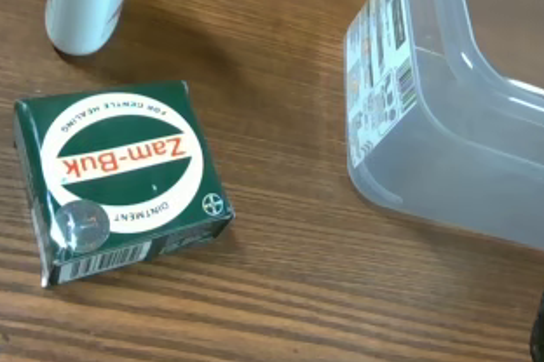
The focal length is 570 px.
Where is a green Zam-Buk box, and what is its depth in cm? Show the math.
Pixel: (126, 192)
Edges: (29, 194), (212, 159)
Size in the image = sqrt((212 - 29)**2 + (194 - 159)**2) = 186 px
Actual size ~ 6.2 cm
Distance = focal length * actual size / size in the image = 570 * 6.2 / 186 = 19.0 cm
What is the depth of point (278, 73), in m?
0.28
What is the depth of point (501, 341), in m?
0.25
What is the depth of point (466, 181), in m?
0.23
